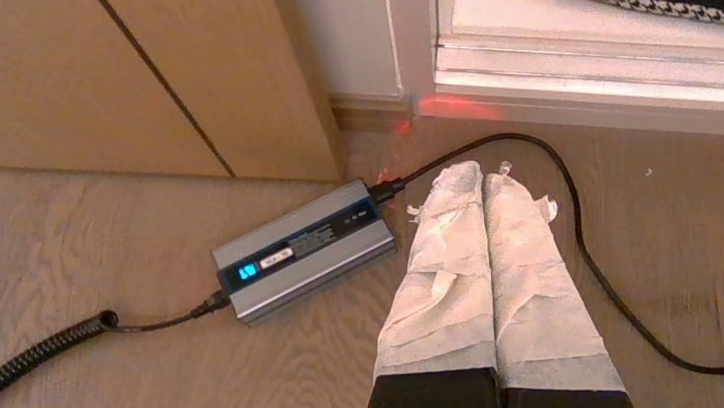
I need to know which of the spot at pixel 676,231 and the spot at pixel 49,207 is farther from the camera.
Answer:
spot at pixel 49,207
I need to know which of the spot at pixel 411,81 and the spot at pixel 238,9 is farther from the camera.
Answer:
spot at pixel 411,81
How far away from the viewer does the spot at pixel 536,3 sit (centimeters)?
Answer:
85
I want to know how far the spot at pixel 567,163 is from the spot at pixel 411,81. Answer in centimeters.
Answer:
26
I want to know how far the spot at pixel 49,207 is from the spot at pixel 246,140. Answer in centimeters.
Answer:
38
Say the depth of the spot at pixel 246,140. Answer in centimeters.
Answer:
75
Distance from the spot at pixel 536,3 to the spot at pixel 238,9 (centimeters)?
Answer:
52
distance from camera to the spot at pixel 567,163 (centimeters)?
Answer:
81
